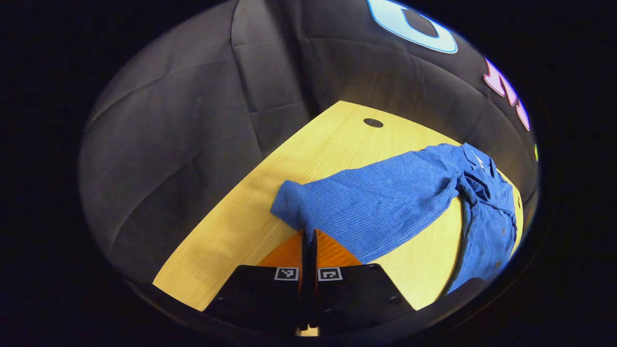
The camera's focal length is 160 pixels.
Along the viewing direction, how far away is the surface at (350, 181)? 216 mm
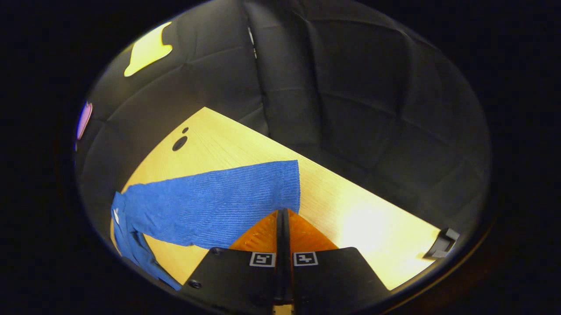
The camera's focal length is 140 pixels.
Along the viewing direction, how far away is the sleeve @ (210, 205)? 168 mm
